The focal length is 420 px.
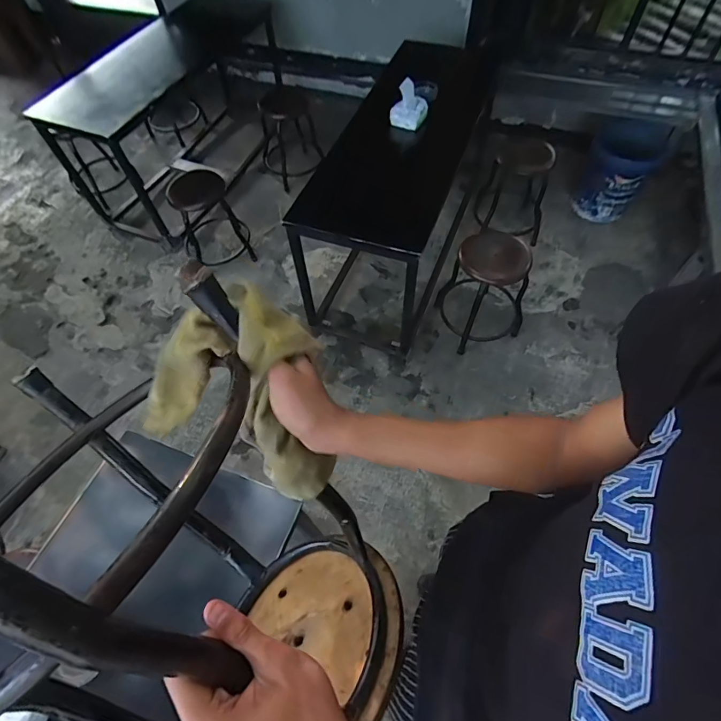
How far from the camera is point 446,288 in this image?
189.7 centimetres

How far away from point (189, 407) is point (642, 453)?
0.39m

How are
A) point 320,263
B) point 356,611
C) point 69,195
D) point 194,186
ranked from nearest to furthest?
point 356,611 < point 194,186 < point 320,263 < point 69,195

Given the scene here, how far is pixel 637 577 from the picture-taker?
0.22 metres

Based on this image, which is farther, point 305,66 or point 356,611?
point 305,66

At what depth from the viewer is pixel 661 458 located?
0.24m

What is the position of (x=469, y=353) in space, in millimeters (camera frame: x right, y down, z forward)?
(449, -30, 1737)

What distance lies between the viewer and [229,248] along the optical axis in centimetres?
211.9

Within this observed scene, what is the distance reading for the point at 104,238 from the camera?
2.12 m

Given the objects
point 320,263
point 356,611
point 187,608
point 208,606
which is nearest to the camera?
point 208,606

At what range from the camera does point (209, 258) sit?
2.09 metres

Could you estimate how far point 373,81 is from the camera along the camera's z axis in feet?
8.10

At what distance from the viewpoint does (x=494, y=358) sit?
171.8cm

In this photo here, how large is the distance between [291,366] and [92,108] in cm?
201.1

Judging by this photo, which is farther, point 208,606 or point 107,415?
point 107,415

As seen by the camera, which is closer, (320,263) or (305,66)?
(320,263)

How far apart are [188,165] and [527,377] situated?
6.895 ft

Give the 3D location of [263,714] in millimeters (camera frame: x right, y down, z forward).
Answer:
(-59, 217, 260)

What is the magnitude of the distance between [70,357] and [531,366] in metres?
1.93

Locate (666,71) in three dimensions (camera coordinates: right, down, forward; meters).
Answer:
(1.497, -1.413, 2.070)

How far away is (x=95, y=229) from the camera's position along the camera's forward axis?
217.6 cm

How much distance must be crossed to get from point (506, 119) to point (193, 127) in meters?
1.77

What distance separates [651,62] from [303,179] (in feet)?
5.90
